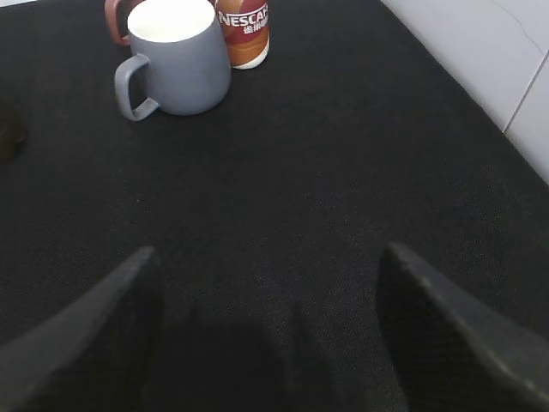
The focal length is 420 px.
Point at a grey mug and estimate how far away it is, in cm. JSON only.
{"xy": [172, 60], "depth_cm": 32.7}
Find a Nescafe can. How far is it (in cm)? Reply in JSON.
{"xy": [244, 29], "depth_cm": 37.0}
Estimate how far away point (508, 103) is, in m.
0.350
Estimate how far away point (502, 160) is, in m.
0.325
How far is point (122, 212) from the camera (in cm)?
31.1
